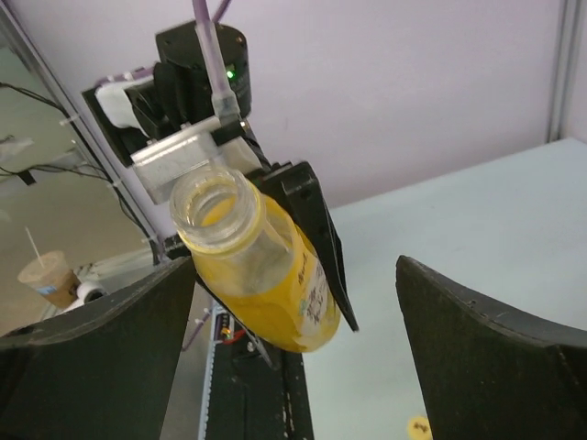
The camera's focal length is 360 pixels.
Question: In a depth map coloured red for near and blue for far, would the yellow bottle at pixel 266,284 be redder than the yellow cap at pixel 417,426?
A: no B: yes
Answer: B

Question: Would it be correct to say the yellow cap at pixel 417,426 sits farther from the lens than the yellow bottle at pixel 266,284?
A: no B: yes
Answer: B

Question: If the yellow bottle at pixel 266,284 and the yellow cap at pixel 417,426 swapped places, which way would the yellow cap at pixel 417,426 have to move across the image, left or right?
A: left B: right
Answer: A

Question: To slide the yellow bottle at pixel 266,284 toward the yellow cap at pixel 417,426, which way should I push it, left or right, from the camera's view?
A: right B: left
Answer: A

